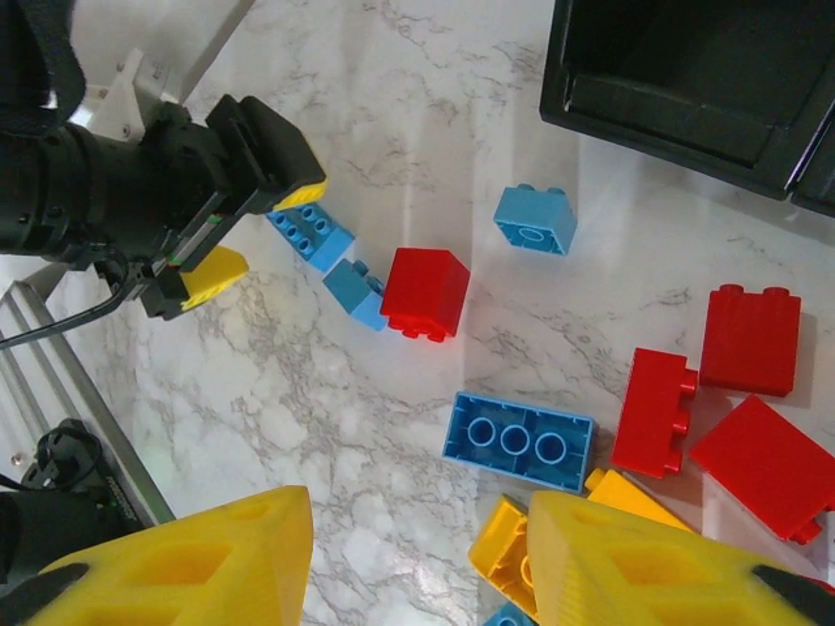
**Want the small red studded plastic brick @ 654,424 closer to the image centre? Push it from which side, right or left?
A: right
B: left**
A

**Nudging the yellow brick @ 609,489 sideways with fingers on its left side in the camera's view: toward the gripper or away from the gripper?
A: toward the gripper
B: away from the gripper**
B

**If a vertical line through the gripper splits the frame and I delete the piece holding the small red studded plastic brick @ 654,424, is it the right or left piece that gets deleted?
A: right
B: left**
A

